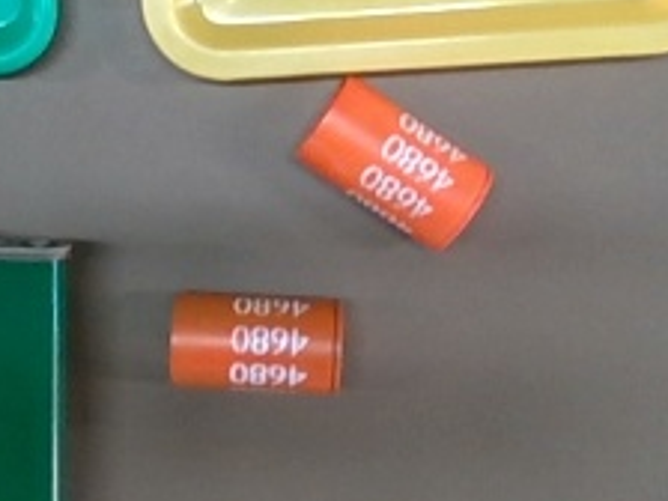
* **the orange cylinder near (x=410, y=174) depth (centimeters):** 51.7
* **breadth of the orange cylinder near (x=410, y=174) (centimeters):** 4.4
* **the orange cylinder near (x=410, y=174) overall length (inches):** 3.2
